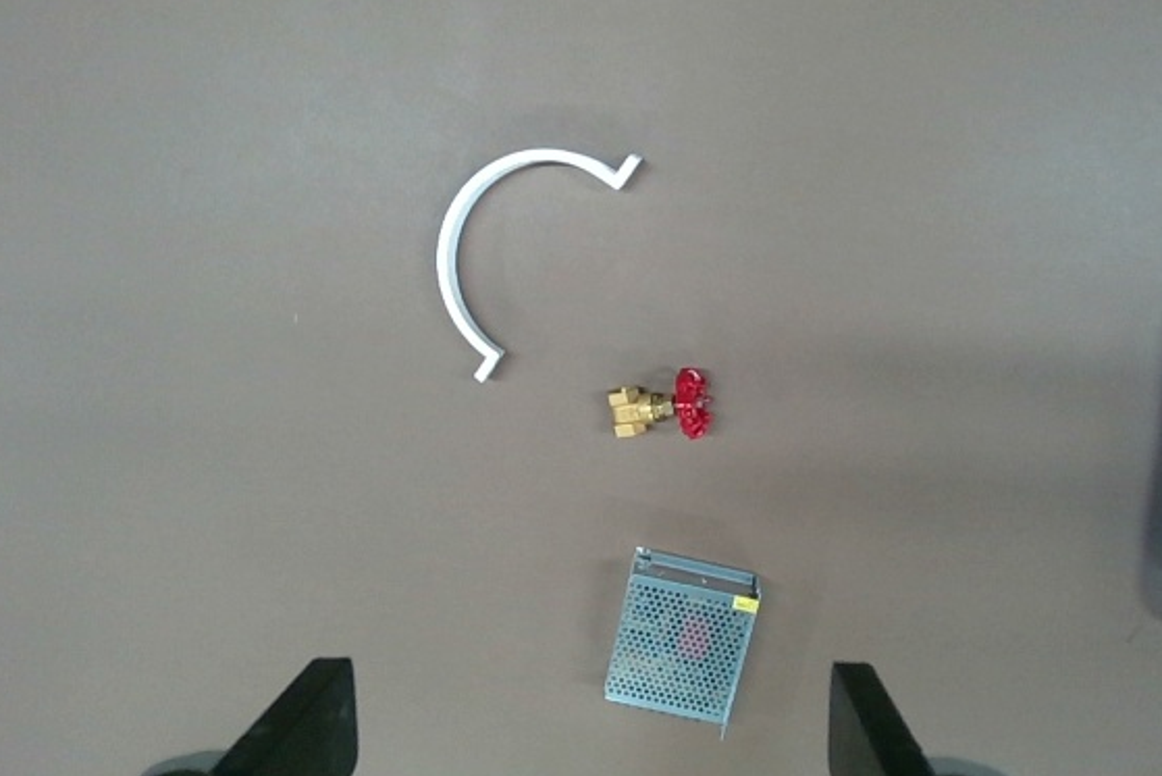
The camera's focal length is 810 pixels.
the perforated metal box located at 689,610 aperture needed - 10.0 centimeters
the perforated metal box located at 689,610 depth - 61.5 centimeters
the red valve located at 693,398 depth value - 57.7 centimeters
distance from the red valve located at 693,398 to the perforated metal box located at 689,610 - 16.6 centimeters
